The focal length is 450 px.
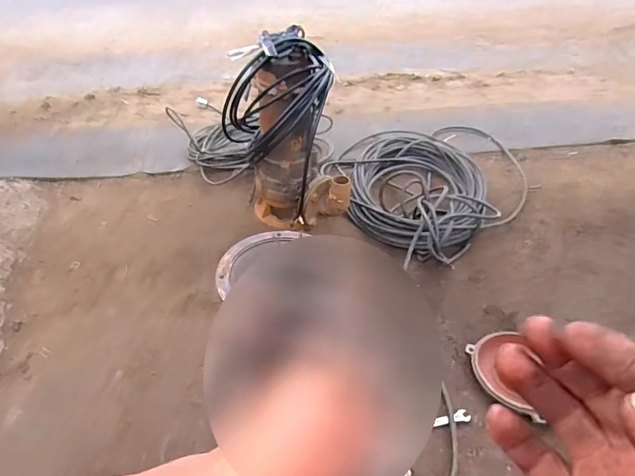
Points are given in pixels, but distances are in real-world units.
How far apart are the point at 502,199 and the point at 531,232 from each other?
0.169 metres

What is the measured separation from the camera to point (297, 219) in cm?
113.1

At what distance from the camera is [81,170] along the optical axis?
1375mm

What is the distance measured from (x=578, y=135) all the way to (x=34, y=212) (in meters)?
1.883

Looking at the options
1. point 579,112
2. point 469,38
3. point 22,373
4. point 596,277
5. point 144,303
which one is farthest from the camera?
point 469,38

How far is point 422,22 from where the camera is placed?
8.595 ft

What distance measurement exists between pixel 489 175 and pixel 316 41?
1344 mm

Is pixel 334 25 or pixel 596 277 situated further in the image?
pixel 334 25

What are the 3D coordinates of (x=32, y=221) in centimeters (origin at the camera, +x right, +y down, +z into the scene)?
(-78.9, -4.6, 118.2)

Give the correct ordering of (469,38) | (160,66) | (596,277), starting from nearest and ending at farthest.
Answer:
(596,277)
(160,66)
(469,38)

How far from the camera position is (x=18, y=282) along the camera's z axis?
1035 mm

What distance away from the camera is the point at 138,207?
1.285 m

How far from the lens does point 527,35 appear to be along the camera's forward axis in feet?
7.875

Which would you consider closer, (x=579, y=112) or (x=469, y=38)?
(x=579, y=112)

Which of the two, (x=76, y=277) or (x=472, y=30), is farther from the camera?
(x=472, y=30)

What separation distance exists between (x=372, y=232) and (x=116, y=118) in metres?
1.088

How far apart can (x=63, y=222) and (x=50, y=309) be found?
0.302m

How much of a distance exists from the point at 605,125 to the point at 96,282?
185.5 centimetres

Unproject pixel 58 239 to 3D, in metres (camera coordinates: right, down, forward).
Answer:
(-0.695, 0.005, 1.149)

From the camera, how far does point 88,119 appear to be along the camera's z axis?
1639 mm

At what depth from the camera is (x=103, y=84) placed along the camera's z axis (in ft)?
6.217

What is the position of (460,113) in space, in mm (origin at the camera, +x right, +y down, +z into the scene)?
(519, -455, 1671)

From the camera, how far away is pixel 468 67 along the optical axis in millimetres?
2156
